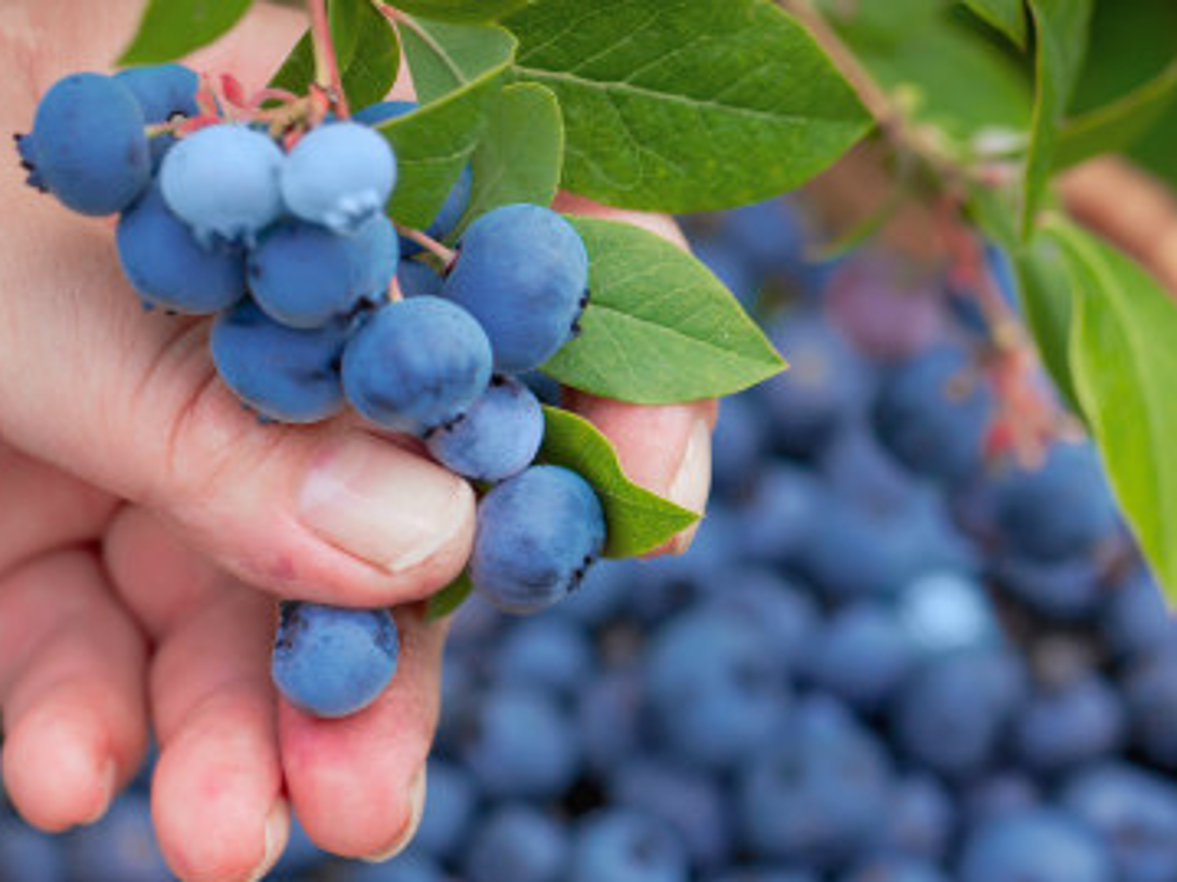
Edge to edge, how wide is the blueberry seen at <814, 785>? Answer: 1.6 cm
Compute the depth of the blueberry seen at <814, 785> in camera coordinates. Answer: 30.3 cm
